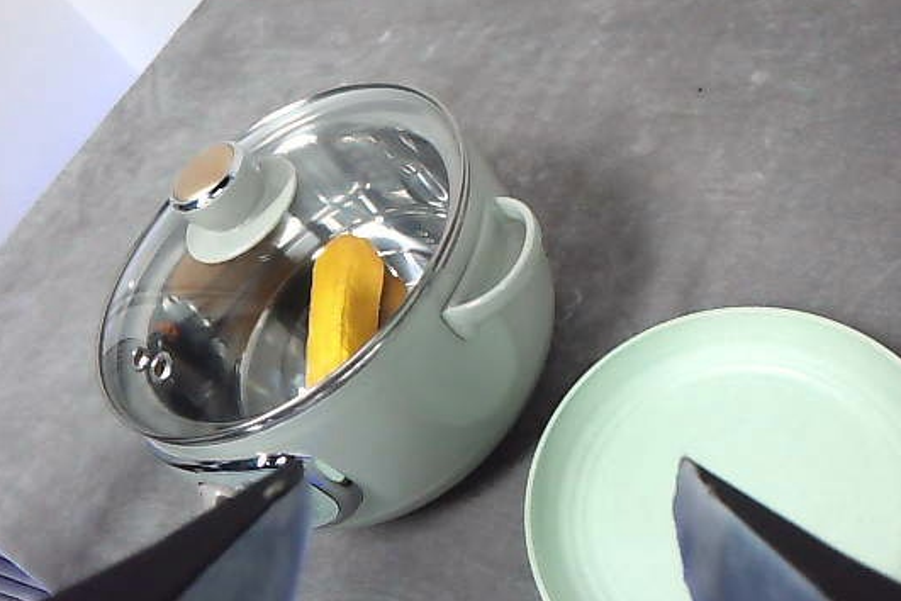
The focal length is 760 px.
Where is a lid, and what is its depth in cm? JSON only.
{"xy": [202, 337], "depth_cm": 46.1}
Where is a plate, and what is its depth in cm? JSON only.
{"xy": [788, 401], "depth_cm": 38.2}
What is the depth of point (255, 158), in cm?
39.1
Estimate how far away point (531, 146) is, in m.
0.583
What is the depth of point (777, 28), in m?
0.533
